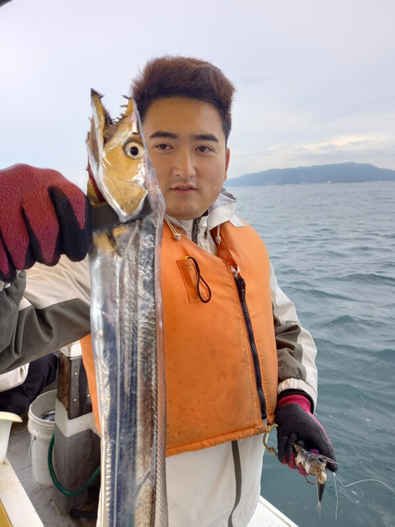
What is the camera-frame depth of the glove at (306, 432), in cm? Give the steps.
Edges: (294, 392), (294, 469)
Physical size parallel to the image plane ≈ 15.6 cm
Size in the image = 469 - 392 = 77 px
Focal length ≈ 380 px
Depth = focal length · physical size / size in the image = 380 · 15.6 / 77 = 77.0 cm
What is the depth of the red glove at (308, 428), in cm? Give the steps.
Edges: (294, 392), (294, 469)
Physical size parallel to the image plane ≈ 15.6 cm
Size in the image = 469 - 392 = 77 px
Depth = focal length · physical size / size in the image = 380 · 15.6 / 77 = 77.0 cm
